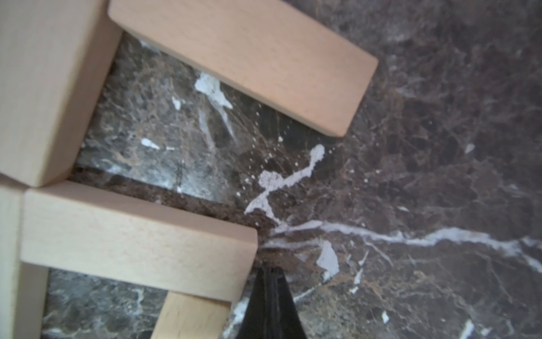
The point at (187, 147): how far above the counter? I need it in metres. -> 0.000
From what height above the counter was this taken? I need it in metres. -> 0.088
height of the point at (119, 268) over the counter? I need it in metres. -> 0.016
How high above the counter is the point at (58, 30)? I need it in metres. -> 0.015
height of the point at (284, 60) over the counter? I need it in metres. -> 0.015
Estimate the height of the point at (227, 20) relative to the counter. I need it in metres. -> 0.015
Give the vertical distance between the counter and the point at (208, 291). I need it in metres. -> 0.015
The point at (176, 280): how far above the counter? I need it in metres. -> 0.015
